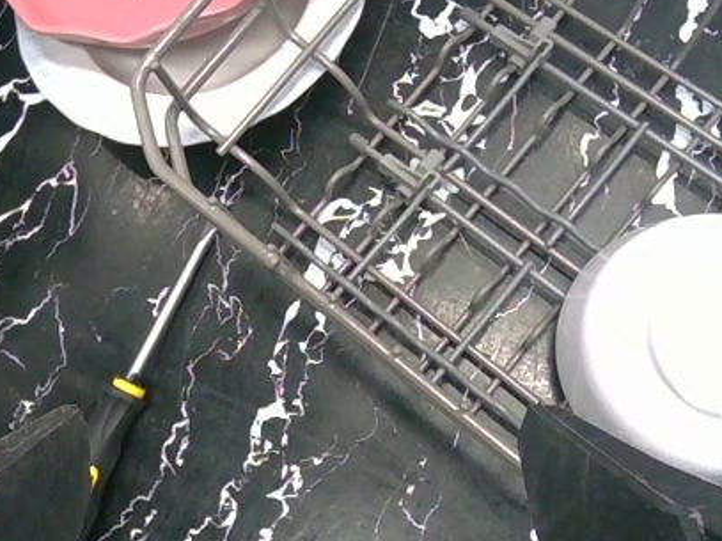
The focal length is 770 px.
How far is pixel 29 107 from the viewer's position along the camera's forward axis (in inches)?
16.41

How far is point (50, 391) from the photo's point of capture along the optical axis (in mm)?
375

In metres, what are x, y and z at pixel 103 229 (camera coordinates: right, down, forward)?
(-0.133, -0.021, 0.392)

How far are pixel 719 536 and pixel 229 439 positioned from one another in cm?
29.7

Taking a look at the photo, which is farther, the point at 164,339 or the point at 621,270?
the point at 164,339

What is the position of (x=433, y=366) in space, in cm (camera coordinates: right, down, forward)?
(3.2, 4.4, 35.0)

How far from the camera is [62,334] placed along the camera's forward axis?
38.2 centimetres

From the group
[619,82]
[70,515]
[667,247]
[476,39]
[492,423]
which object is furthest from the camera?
[476,39]

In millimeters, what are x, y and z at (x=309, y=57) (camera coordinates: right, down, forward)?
(-24, -95, 352)

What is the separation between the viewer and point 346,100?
391 mm

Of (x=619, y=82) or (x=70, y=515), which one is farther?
(x=619, y=82)

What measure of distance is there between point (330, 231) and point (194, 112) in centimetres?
8.6

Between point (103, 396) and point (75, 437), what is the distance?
0.753ft

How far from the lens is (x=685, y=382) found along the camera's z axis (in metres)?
0.273

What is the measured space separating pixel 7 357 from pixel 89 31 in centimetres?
16.7

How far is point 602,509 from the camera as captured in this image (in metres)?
0.108

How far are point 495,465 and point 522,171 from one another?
137 mm

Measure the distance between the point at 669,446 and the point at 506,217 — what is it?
0.405 feet

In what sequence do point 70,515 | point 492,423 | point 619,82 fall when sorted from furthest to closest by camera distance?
point 619,82
point 492,423
point 70,515

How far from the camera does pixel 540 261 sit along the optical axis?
35.8 centimetres

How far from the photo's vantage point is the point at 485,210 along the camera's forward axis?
363mm

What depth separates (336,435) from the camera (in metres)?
0.351

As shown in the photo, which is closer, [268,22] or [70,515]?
[70,515]
